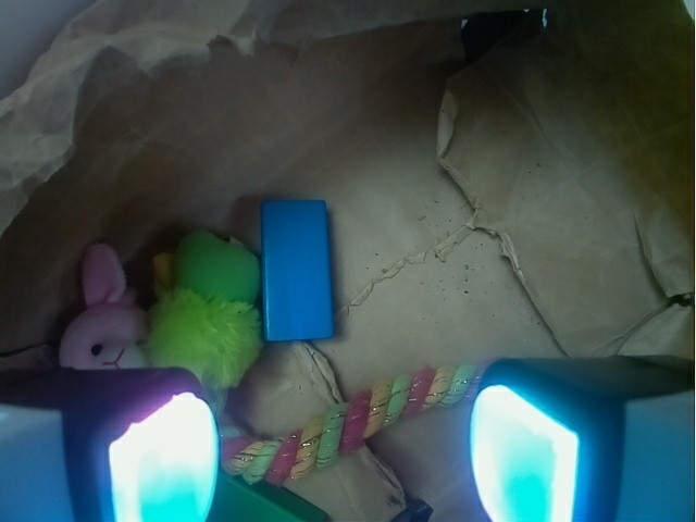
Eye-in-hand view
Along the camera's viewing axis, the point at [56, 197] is one hundred twelve millimetres out.
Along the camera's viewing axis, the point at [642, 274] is one hundred sixty-six millimetres out.
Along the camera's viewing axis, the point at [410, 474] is one hundred seventy millimetres out.
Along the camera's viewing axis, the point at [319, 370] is one hundred seventy-six millimetres out.
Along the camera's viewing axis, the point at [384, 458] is one hundred seventy-three millimetres out.
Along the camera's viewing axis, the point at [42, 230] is one hundred seventeen millimetres out.
